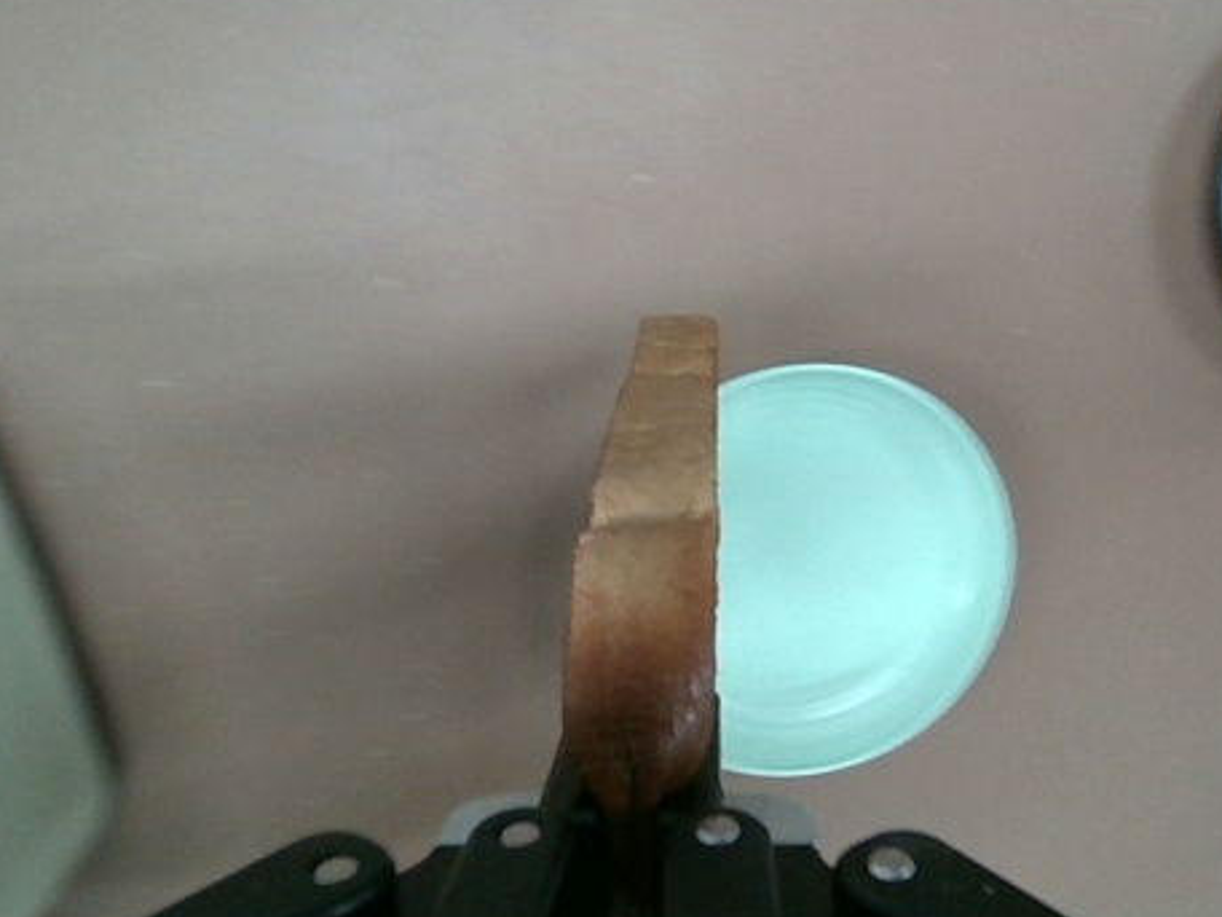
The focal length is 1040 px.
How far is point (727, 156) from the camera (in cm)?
46.9
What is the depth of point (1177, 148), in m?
0.51
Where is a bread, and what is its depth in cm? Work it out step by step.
Position in the image: (641, 601)
Edges: (573, 565), (712, 567)
Span in the image = √((712 - 573)² + (567 - 565)²) = 139 px
Real span ≈ 1.8 cm
Depth = focal length × real span / span in the image = 1040 × 1.8 / 139 = 13.5 cm
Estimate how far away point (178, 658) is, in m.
0.46
